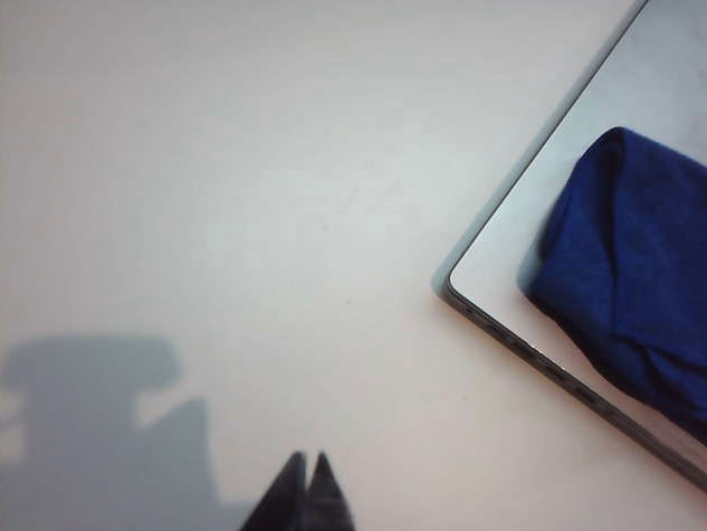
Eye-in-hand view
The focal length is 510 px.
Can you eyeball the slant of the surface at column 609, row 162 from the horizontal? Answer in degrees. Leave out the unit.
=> 43
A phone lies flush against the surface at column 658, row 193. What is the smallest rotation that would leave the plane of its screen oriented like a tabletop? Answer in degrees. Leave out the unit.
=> 15
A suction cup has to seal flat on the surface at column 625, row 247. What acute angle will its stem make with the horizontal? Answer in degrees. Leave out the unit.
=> 83
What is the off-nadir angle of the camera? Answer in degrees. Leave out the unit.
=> 18
